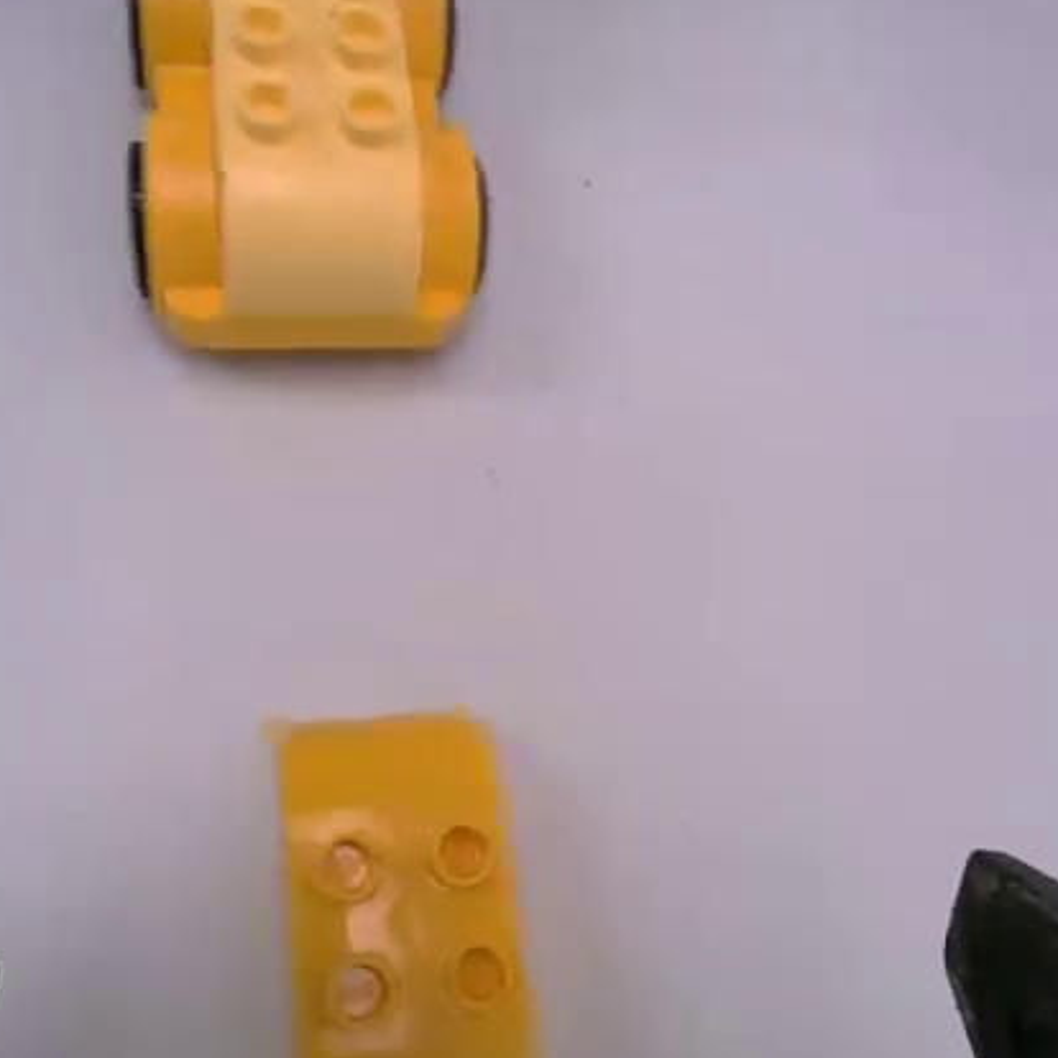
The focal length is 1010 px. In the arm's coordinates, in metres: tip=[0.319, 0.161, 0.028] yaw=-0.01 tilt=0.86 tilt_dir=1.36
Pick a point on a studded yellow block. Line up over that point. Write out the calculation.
Studded yellow block: pixel (410, 939)
Going straight down, the gripper lands at: (399, 929)
Error right in the picture ~ 0.001 m
Error up in the picture ~ -0.001 m
Picture right, in the arm's axes = (cos(yaw), sin(yaw)) = (cos(-0.01), sin(-0.01)) = (1.000, -0.010)
Picture up, in the arm's axes = (-sin(yaw), cos(yaw)) = (0.010, 1.000)
Move = error right * picture right + error up * picture up = 0.001 * (1.000, -0.010) + (-0.001) * (0.010, 1.000) = (0.001, -0.001) m
New position = tip + move = (0.319, 0.161) + (0.001, -0.001) = (0.320, 0.160) m
Length of the move = sqrt(0.001**2 + (-0.001)**2) = 0.001 m
Lined up to begin with (within 0.02 m)? 0.001 < 0.02, so yes
